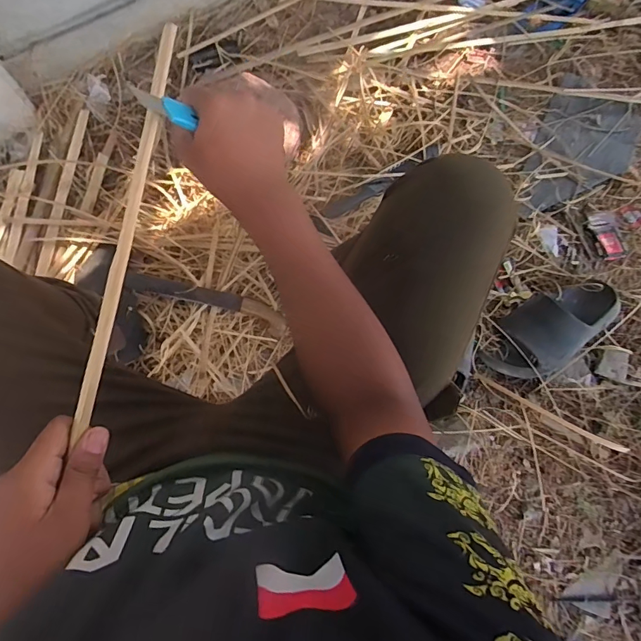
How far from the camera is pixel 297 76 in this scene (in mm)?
971

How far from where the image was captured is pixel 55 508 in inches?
11.49

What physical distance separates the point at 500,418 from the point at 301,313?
52.3 cm

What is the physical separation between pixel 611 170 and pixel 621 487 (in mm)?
611

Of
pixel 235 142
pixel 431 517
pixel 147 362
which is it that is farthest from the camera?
pixel 147 362

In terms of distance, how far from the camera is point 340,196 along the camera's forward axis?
889 millimetres

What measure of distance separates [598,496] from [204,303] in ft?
2.446

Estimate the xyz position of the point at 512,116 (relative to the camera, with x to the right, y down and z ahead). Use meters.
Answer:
(0.412, -0.438, 0.942)

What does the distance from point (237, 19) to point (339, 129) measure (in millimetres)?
377

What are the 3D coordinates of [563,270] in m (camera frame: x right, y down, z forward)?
(0.464, -0.096, 0.839)

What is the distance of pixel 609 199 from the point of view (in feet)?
2.869

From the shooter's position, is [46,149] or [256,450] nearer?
[256,450]

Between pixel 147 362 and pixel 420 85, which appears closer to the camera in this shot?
pixel 147 362

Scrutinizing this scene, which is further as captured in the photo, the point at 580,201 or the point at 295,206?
the point at 580,201

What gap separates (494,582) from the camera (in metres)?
0.208

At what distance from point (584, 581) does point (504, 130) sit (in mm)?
845

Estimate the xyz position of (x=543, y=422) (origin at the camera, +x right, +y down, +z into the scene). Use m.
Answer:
(0.382, 0.175, 0.754)

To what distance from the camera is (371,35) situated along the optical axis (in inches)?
38.44

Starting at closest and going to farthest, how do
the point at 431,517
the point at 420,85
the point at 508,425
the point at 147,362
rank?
1. the point at 431,517
2. the point at 508,425
3. the point at 147,362
4. the point at 420,85

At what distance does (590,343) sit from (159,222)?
834 millimetres

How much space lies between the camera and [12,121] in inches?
34.99

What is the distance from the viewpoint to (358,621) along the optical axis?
0.638 feet

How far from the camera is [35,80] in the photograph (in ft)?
2.983
